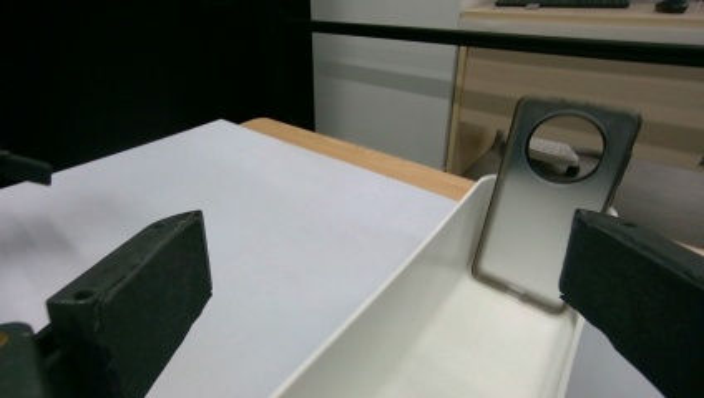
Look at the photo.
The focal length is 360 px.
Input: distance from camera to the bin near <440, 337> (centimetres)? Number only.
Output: 28.0
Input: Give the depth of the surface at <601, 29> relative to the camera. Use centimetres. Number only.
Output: 110.1
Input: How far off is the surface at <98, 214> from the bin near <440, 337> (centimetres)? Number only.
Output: 42.4
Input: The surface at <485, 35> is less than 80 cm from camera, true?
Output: No.
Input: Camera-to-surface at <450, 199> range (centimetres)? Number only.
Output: 45.0
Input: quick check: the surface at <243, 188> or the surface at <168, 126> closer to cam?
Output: surface at <243, 188>
